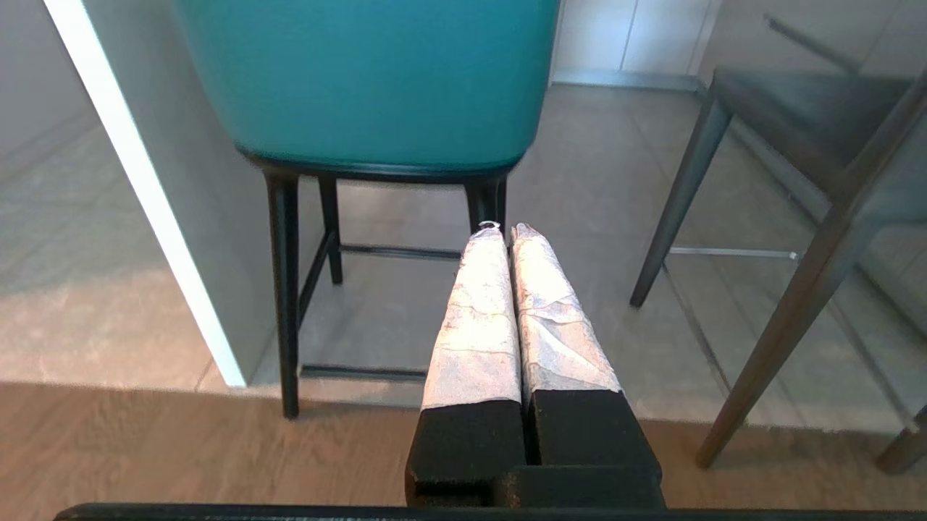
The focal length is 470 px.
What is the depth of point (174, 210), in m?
0.661
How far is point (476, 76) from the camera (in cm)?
44.2
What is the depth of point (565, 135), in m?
1.865
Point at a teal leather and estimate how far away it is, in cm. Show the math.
Pixel: (374, 82)
Edges: (203, 85), (546, 85)
Span in the image = 546 - 203 = 343 px
Physical span ≈ 35.2 cm
Depth = focal length · physical span / span in the image = 470 · 35.2 / 343 = 48.2 cm
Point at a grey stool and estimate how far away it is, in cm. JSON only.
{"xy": [841, 124], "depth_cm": 62.6}
